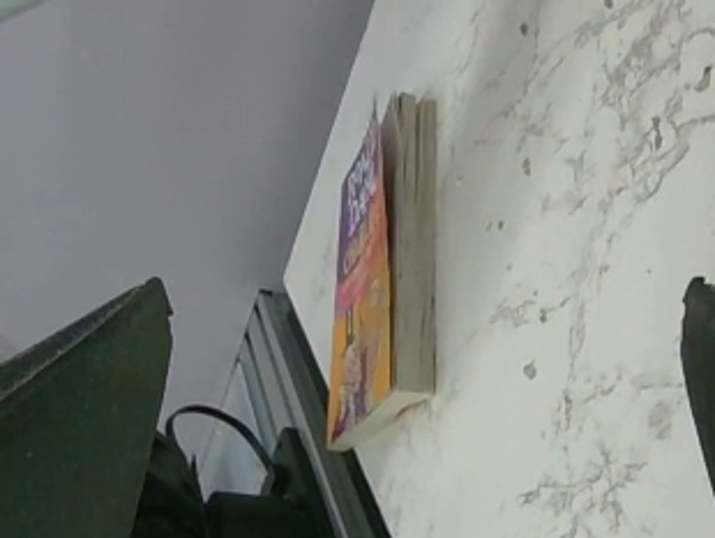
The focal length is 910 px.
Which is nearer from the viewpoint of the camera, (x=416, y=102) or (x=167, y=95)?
(x=416, y=102)

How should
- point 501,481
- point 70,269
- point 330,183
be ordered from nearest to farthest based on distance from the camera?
point 501,481, point 330,183, point 70,269

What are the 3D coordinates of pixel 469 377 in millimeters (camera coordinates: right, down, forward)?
(57, 54, 462)

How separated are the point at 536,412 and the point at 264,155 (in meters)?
0.482

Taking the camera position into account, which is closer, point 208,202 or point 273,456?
point 273,456

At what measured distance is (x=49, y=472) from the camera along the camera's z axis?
0.356 feet

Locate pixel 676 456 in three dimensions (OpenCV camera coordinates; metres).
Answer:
(0.110, 0.064, 0.310)

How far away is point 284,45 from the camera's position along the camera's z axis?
784 millimetres

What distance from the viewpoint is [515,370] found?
421 millimetres

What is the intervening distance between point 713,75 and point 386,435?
30.0 cm

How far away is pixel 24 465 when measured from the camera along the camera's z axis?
103 mm

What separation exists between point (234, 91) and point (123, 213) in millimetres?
146

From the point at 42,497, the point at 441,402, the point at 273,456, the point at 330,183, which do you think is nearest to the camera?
the point at 42,497

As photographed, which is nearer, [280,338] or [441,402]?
[441,402]

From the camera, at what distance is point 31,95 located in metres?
0.757

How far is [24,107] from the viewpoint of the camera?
0.759 m

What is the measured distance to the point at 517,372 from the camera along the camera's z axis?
16.51 inches

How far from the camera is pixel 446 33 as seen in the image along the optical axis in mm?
584

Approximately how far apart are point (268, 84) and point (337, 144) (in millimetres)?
94

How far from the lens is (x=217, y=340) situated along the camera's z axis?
0.887 meters

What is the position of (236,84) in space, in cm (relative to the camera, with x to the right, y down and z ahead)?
(-10.5, -16.2, 79.0)

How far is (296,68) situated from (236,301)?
0.755 feet

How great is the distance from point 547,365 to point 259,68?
47.9cm
